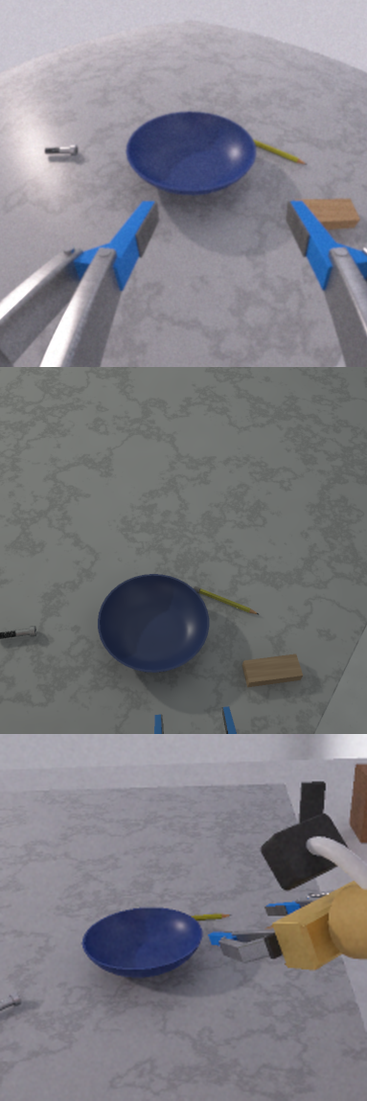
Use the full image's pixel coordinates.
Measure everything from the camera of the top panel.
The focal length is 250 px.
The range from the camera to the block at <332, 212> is 24.4 centimetres.
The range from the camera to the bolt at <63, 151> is 34.0 centimetres.
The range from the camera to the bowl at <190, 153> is 34.0 centimetres.
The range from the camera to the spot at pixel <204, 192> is 25.1 centimetres.
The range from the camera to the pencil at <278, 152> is 33.7 centimetres.
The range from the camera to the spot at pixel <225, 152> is 33.4 centimetres.
